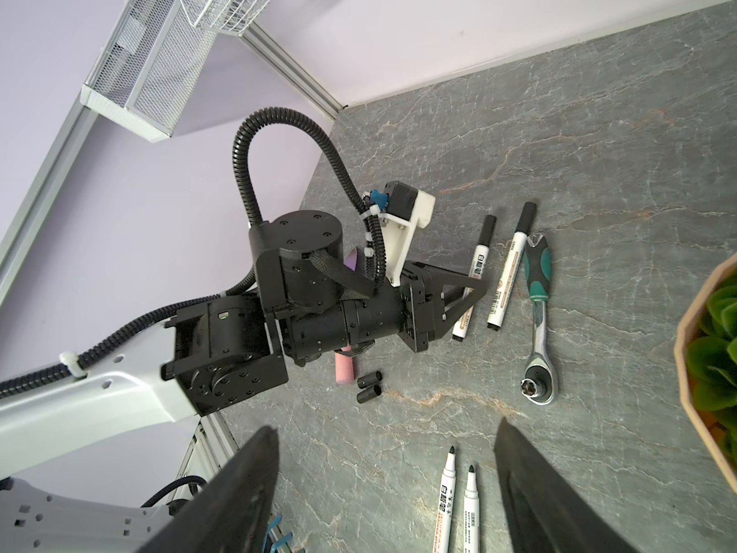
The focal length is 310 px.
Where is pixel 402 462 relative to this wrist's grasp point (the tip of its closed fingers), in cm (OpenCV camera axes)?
(3.5, 14.9, 25.9)

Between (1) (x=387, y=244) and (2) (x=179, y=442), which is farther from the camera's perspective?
(2) (x=179, y=442)

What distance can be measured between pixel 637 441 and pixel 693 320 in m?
0.131

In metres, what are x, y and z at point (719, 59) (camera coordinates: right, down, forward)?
(0.314, -0.181, 0.255)

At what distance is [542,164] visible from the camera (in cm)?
34.2

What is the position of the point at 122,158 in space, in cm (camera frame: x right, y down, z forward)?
(-42.6, -19.2, 55.7)

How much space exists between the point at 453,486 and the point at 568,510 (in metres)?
0.286

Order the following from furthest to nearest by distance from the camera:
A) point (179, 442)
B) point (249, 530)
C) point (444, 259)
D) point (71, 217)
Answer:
point (179, 442) > point (71, 217) > point (444, 259) > point (249, 530)

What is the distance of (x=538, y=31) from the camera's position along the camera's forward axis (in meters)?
0.377

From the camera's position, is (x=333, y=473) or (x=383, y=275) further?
(x=333, y=473)

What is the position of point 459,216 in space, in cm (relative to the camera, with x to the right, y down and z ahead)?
(12.2, -7.4, 40.1)

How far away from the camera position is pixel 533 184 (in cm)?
34.3

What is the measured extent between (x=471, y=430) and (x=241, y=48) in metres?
0.755

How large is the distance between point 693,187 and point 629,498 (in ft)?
0.776

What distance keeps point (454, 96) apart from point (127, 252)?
0.626 m

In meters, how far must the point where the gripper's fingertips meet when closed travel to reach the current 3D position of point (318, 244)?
0.135

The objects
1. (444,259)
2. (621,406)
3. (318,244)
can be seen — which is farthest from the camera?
(444,259)

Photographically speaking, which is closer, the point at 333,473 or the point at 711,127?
the point at 711,127

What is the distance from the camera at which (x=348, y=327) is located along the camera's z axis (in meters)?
0.240

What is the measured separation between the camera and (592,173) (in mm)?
302

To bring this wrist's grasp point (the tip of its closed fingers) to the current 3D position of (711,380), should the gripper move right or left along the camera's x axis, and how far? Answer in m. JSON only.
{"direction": "right", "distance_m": 0.170}

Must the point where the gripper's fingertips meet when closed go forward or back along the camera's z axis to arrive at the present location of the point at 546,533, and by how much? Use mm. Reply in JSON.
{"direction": "back", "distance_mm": 27}

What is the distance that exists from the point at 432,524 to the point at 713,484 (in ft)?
0.742

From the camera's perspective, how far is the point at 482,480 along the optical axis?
292mm

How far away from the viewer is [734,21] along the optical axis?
25.5cm

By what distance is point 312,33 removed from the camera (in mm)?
581

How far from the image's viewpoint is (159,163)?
0.588 metres
